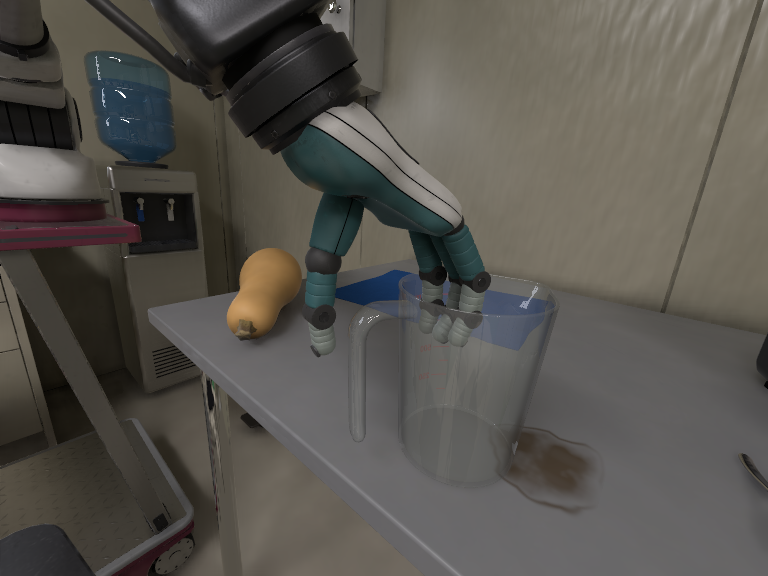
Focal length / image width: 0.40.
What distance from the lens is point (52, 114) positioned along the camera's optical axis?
55.5cm

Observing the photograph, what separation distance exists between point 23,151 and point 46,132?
48mm

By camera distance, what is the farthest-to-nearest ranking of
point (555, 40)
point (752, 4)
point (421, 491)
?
point (555, 40) > point (752, 4) > point (421, 491)

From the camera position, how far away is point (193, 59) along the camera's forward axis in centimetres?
12.9

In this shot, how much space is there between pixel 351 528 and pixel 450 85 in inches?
51.01

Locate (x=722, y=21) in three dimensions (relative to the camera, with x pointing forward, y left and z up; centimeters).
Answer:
(58.1, -59.6, 46.9)

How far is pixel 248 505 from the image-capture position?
100.7 centimetres

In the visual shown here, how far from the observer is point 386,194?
171 millimetres

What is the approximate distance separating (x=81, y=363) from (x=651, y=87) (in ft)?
3.934

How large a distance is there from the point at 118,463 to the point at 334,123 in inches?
33.70

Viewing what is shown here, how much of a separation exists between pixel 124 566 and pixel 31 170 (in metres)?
0.814

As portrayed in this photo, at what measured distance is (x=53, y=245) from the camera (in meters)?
0.523

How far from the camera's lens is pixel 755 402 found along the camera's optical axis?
38.9 cm

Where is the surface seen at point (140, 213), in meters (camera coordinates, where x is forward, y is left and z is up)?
(1.362, 1.005, 0.308)

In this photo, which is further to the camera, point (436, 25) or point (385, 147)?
point (436, 25)

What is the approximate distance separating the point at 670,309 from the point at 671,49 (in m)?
0.508

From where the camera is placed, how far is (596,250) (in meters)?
0.766

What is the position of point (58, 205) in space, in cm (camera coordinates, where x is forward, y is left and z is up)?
(57.3, 56.6, 14.3)

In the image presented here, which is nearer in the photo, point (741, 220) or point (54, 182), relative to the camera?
point (54, 182)

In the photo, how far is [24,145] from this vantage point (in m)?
0.564

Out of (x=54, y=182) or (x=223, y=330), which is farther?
(x=54, y=182)

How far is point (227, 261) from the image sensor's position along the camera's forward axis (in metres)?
1.958

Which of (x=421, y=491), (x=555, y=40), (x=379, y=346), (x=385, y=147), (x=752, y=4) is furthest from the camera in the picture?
(x=555, y=40)
